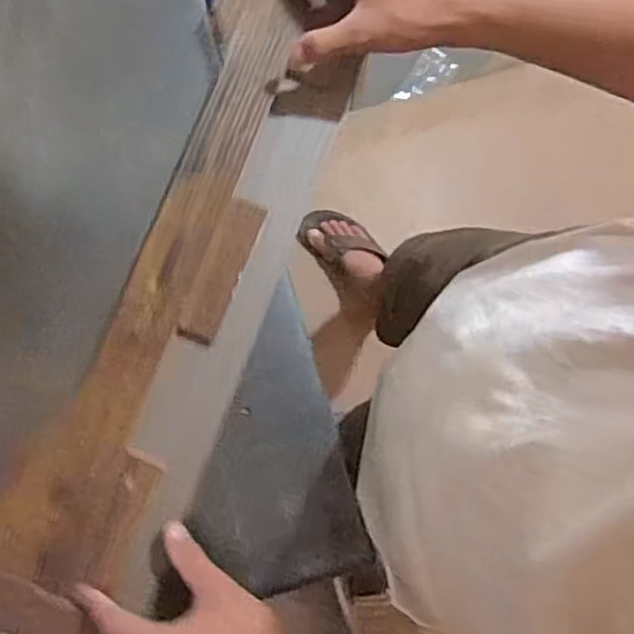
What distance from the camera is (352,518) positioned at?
54.3 centimetres

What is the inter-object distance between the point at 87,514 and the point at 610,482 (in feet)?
1.136

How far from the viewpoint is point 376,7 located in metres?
0.481

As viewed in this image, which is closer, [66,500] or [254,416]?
[66,500]

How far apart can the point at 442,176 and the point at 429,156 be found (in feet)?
0.175

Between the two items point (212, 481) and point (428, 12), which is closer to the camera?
point (428, 12)

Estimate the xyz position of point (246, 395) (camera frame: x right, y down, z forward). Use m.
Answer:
(-0.059, 0.062, 0.532)

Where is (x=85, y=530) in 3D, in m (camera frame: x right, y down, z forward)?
(-0.171, 0.157, 0.479)

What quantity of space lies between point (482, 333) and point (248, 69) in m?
0.284

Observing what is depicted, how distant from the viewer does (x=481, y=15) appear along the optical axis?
1.522 ft

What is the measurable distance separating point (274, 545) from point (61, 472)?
0.172 meters

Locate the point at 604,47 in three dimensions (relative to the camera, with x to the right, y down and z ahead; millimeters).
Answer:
(175, -170, 445)

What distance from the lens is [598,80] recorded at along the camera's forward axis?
460mm

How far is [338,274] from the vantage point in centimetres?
134.5

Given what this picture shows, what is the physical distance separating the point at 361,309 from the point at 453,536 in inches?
39.34

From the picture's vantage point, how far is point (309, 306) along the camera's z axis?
1.351 metres

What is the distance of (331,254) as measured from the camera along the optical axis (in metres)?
1.340

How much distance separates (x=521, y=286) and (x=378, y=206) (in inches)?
42.03

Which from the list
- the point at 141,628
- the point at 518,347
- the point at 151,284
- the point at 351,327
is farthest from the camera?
the point at 351,327

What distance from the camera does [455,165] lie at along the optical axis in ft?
4.946

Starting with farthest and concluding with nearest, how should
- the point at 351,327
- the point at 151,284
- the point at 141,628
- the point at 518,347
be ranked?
the point at 351,327, the point at 151,284, the point at 141,628, the point at 518,347

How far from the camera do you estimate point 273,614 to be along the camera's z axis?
0.463 metres

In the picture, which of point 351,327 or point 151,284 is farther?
point 351,327
